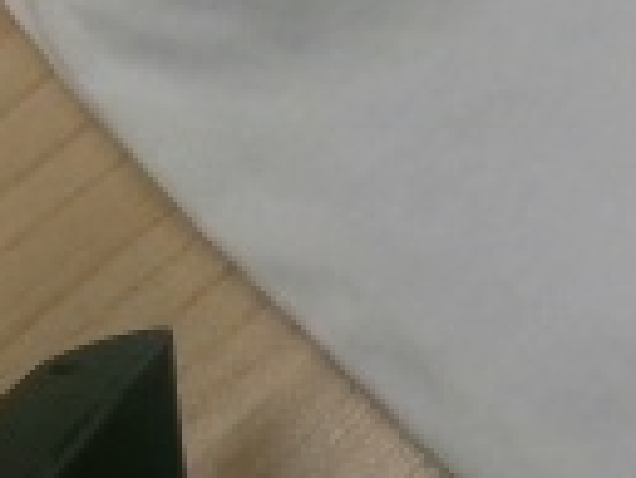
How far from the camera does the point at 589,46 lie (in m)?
0.124

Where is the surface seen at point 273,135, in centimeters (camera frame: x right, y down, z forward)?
(-0.5, -1.2, 12.8)

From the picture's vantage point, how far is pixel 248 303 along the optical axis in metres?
0.120

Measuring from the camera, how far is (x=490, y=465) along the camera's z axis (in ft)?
0.354

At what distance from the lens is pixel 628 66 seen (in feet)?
0.401

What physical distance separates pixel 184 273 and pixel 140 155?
1.6 centimetres

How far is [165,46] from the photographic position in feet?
0.445

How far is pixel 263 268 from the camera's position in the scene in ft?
0.398

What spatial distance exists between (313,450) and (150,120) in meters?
0.045

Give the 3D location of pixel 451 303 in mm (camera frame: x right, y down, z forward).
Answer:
(15, 7, 115)

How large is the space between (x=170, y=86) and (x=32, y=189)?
0.066 ft

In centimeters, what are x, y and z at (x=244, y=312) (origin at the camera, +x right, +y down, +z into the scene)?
(-0.8, 0.8, 12.0)

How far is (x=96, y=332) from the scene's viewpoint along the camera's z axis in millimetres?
123

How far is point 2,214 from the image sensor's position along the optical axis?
13.1 cm

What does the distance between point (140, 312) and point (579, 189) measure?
5.1 cm

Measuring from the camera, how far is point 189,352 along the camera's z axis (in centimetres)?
12.0

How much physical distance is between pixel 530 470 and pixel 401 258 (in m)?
0.027
